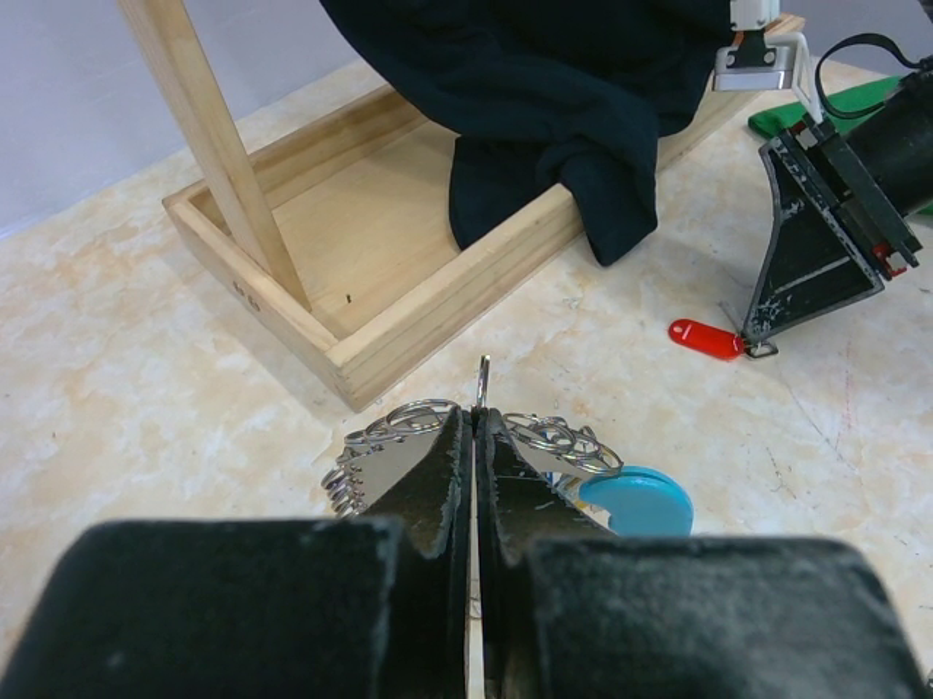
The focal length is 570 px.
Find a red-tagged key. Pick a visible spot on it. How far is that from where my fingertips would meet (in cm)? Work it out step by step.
Where the fingertips would meet: at (477, 424), depth ≈ 14.9 cm
Red-tagged key: at (710, 341), depth ≈ 37.5 cm
Ahead = object depth - fingertip depth = 37.5 - 14.9 = 22.6 cm
Right of the fingertips ≈ 15.5 cm
Down from the fingertips ≈ -2.5 cm
Straight-line distance = √(ahead² + right² + down²) = √(22.6² + 15.5² + (-2.5)²) = 27.5 cm
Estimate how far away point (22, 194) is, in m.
0.507
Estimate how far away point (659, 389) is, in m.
0.361
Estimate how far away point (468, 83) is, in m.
0.418
